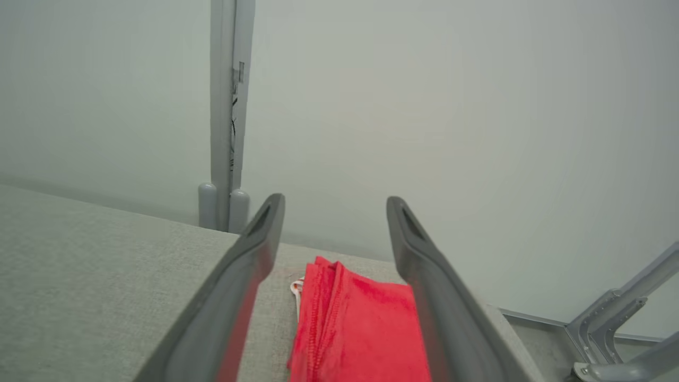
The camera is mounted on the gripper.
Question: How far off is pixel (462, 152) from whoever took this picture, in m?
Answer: ~0.494 m

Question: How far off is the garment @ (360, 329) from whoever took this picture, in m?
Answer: ~0.209 m

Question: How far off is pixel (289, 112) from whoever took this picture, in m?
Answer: ~0.473 m

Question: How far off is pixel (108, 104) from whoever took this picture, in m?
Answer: ~0.474 m

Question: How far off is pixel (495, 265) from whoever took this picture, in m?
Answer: ~0.637 m

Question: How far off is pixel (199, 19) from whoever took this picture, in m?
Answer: ~0.401 m

